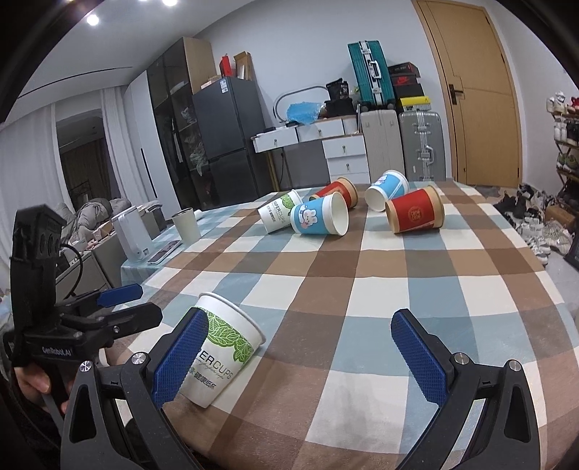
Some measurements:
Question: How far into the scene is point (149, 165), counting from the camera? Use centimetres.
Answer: 240.4 centimetres

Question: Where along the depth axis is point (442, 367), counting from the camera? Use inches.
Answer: 2.4 inches

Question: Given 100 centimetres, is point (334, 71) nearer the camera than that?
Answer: no

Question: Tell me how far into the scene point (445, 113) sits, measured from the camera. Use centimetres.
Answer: 152.2 centimetres

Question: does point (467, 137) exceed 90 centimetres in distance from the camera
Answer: yes

